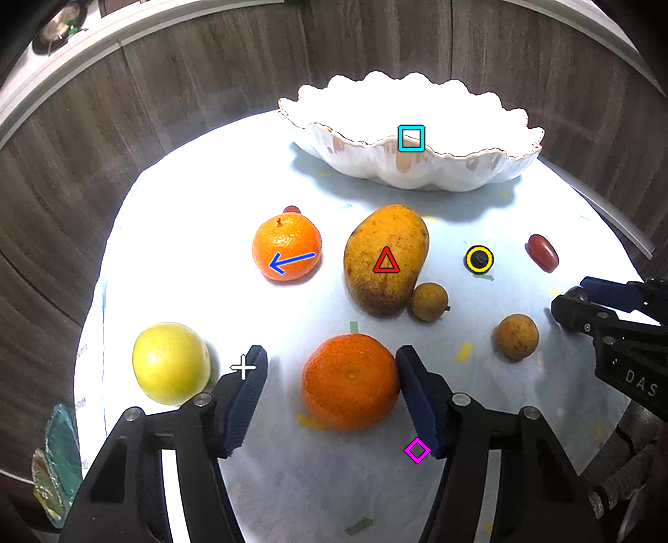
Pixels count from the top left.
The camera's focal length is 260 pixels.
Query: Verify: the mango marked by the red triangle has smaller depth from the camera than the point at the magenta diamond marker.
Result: No.
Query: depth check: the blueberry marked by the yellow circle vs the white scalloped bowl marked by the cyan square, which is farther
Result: The blueberry.
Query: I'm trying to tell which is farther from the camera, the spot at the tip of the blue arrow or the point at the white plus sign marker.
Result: The spot at the tip of the blue arrow.
